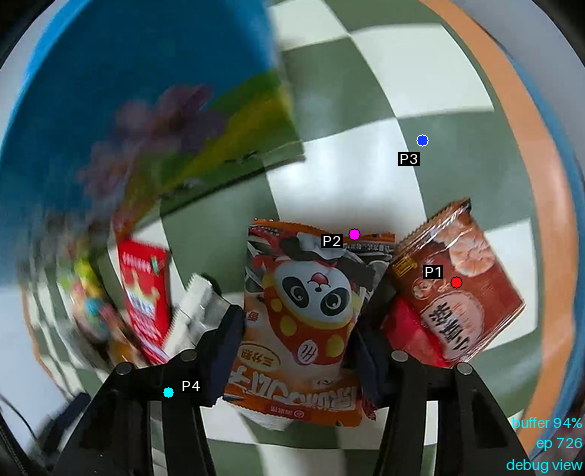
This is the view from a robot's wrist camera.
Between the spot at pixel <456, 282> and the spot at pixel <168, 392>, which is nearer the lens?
The spot at pixel <168, 392>.
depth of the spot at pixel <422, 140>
4.8 inches.
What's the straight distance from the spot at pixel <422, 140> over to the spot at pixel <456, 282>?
3.5 inches.
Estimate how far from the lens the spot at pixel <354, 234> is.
5.2 inches.
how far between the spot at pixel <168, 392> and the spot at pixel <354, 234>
4.7 inches.
